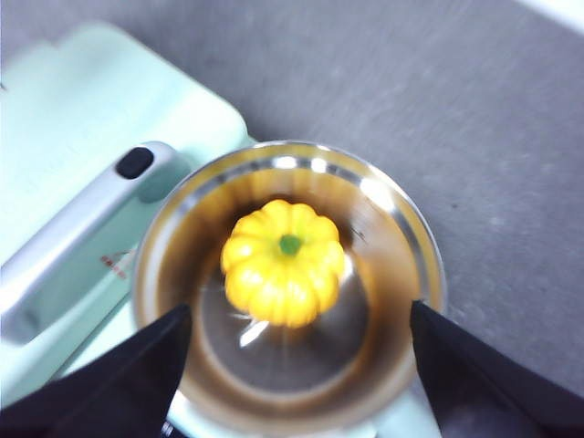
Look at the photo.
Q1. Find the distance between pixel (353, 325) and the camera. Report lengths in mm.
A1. 271

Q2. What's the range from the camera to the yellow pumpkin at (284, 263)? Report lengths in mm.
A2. 244

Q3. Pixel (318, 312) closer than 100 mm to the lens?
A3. No

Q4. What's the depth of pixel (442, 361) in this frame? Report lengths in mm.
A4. 97

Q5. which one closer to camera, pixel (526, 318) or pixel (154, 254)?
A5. pixel (154, 254)

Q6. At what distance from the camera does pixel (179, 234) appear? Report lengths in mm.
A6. 232

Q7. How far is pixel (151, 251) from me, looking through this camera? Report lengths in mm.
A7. 213

